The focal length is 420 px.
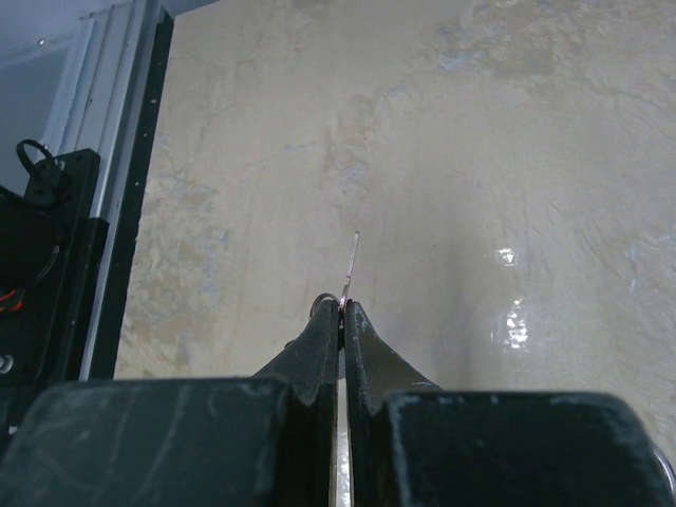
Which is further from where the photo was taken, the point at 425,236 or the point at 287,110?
the point at 287,110

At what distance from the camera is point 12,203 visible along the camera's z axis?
297 mm

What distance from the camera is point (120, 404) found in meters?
0.033

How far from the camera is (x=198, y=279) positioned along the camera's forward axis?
0.959ft

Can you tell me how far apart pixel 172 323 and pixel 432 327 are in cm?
17.6

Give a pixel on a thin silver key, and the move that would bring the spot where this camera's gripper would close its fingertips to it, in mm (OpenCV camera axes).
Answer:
(353, 252), offset (6, -22, 111)

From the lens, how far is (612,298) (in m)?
0.211

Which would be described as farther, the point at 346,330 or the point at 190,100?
the point at 190,100

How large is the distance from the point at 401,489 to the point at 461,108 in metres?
0.284

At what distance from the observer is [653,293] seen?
0.677ft

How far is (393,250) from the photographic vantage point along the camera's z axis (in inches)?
10.09

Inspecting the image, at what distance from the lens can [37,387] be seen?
0.966ft

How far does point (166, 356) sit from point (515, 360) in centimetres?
21.9

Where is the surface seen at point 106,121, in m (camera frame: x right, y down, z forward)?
(-0.224, -0.128, 0.383)

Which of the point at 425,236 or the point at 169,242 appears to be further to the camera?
the point at 169,242

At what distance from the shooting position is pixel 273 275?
0.903ft

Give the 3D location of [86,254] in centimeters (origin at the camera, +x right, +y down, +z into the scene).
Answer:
(-20.8, -0.5, 32.9)

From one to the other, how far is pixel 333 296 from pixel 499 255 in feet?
0.330
